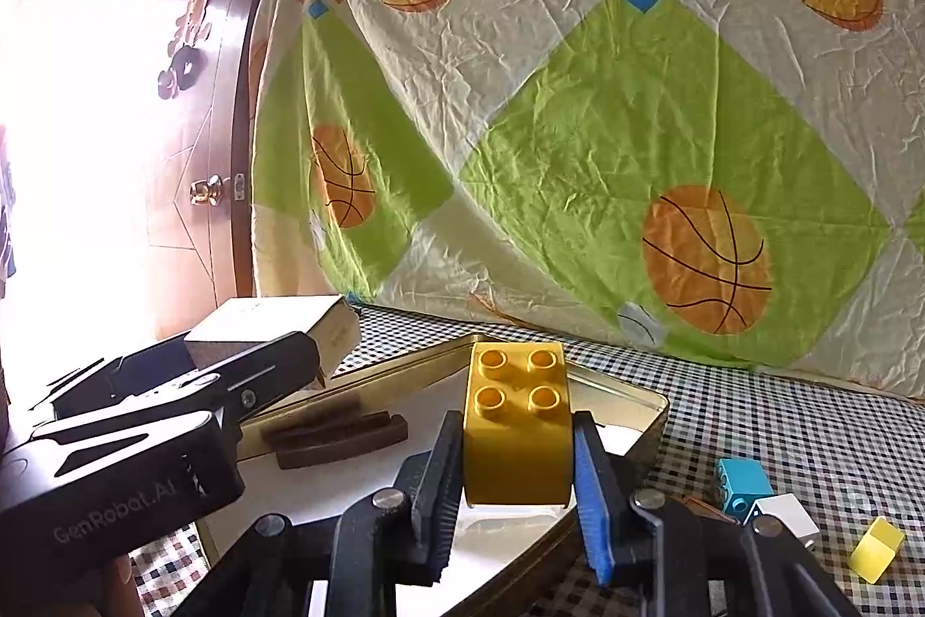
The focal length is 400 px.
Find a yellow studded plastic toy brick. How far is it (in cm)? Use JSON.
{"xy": [517, 430], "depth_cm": 11.0}
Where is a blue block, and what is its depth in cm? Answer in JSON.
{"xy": [742, 485], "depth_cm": 20.5}
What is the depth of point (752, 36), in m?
0.300
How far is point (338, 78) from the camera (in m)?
0.497
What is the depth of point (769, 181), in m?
0.345
